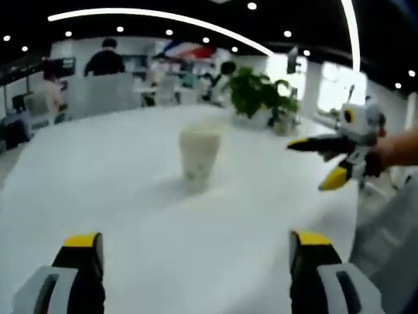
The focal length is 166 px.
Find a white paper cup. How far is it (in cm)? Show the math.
Position in the image: (198, 156)
Edge pixels: (180, 150), (215, 159)
Size in pixels = sqrt((215 - 180)^2 + (159 - 150)^2) = 36 px
Actual size: about 6.4 cm
Distance = focal length * actual size / size in pixels = 166 * 6.4 / 36 = 29.5 cm
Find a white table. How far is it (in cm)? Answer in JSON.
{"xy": [159, 229], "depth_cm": 23.1}
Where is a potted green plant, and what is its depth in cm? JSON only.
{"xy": [260, 93], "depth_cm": 64.9}
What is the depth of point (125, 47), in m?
3.749
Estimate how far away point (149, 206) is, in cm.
27.2
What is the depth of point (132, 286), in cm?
14.5
